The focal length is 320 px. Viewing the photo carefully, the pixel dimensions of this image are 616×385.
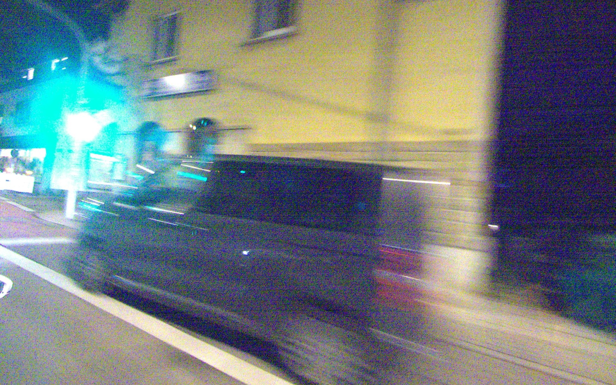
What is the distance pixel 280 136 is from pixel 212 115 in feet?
7.85

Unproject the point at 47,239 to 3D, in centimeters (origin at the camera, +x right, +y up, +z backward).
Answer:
(-571, -80, -691)

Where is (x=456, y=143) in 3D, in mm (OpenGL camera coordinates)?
(2573, 966, -5557)

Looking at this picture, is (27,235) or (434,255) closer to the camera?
(434,255)

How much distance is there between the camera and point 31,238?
22.0 ft

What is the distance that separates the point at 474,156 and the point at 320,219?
3944 millimetres

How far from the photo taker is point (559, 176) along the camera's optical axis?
1571 inches

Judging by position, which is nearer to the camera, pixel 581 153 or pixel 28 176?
pixel 28 176

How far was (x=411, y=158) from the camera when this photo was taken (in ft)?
19.4

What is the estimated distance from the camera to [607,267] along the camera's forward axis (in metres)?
6.21

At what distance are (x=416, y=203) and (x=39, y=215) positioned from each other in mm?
11913

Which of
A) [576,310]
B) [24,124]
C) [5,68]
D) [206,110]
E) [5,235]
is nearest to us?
[576,310]

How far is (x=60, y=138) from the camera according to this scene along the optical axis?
2042 centimetres

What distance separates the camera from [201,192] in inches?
130

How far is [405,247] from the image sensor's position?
2321 millimetres

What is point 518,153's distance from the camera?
1938 inches

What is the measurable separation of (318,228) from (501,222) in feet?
79.2

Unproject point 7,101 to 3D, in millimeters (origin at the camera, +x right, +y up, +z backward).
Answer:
(-24077, 7626, -25264)

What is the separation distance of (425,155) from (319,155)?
7.17ft

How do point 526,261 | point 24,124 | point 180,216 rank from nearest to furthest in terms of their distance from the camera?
point 180,216 → point 526,261 → point 24,124

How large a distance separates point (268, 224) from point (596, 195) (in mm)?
16334

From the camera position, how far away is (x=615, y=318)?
519cm

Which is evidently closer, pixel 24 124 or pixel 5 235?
pixel 5 235
